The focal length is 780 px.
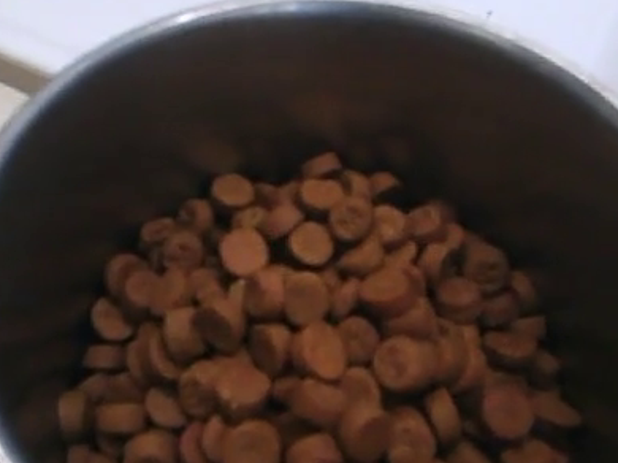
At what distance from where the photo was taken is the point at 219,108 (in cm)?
11.8

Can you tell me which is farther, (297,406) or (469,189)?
(469,189)

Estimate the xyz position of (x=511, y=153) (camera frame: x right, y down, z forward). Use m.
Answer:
(0.031, -0.012, 0.118)

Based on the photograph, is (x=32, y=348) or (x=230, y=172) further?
(x=230, y=172)

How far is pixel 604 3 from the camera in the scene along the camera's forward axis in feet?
0.848

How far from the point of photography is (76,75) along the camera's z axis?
9.8 centimetres

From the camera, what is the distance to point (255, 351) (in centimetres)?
11.0

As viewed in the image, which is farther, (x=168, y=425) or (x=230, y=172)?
(x=230, y=172)

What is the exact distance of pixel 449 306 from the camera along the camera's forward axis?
0.118 m

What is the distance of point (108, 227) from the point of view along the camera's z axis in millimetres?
117

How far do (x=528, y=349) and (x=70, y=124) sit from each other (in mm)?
73

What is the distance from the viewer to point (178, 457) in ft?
0.344

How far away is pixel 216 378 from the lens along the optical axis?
0.106 metres

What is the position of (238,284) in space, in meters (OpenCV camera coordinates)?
(-0.010, 0.008, 0.113)

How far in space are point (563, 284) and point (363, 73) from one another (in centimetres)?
4.4

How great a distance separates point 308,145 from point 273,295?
0.096 ft

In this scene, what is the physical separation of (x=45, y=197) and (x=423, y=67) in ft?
0.187

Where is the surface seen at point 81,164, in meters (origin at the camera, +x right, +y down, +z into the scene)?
(-0.031, -0.009, 0.106)

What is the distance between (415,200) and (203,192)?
0.036 metres

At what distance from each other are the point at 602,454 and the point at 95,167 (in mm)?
78

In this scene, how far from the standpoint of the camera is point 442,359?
0.367ft
